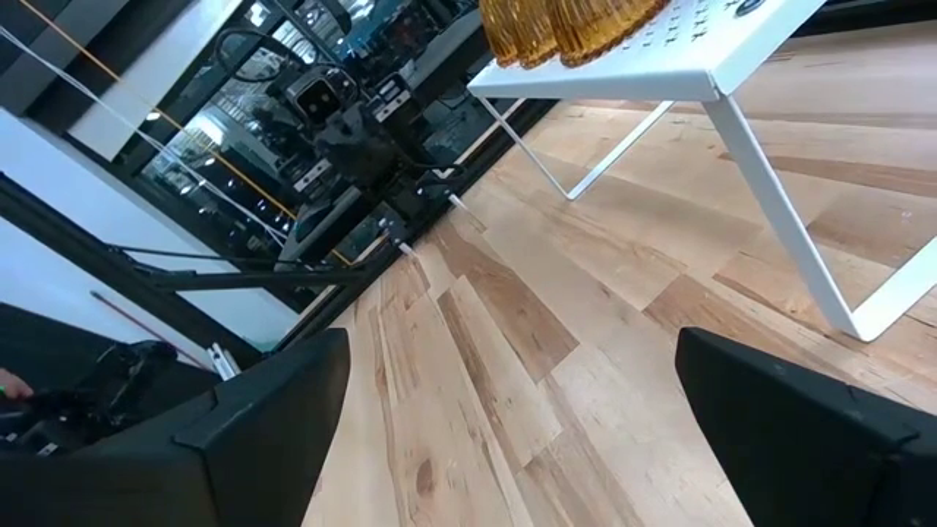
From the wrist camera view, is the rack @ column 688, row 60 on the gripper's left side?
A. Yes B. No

B. No

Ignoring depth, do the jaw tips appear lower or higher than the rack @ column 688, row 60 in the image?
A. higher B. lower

B. lower

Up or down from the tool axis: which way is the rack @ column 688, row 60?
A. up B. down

A. up

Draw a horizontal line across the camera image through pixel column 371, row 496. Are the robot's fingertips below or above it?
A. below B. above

B. above

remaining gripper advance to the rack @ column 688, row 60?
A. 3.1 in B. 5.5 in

A. 3.1 in

